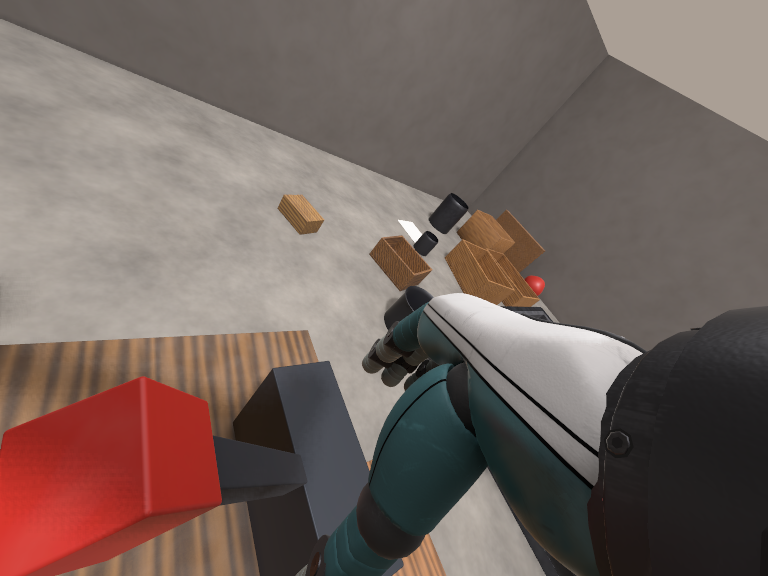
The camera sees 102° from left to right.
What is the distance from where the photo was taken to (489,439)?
69 mm

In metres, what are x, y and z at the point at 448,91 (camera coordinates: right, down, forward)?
(0.745, -2.269, 3.614)

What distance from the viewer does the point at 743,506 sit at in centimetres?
3.0

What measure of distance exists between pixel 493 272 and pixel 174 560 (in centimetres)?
349.2

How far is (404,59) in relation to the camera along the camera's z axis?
313.1cm

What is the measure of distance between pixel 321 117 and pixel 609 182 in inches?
146.12

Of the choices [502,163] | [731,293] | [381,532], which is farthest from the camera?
[502,163]

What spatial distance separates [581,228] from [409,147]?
259.4 centimetres

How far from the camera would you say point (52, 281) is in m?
1.18

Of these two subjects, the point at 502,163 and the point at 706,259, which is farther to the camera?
the point at 502,163

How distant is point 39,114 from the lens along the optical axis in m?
1.64

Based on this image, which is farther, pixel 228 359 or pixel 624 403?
pixel 228 359

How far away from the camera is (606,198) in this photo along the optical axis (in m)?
4.10

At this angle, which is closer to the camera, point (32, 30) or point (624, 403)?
point (624, 403)

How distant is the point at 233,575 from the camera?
398 mm

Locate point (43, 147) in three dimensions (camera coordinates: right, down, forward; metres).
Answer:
(-1.658, -0.684, 1.524)

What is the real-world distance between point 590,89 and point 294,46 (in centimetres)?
400.7

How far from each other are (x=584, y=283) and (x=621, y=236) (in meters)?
0.71

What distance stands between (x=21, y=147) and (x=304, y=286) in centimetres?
144.1

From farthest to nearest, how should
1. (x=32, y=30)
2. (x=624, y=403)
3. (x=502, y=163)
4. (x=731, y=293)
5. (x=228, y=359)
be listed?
(x=502, y=163), (x=731, y=293), (x=32, y=30), (x=228, y=359), (x=624, y=403)

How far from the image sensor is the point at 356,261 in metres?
2.46

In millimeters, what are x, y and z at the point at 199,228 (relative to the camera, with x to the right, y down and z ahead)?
(-1036, -334, 1757)

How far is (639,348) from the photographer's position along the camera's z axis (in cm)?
6.9
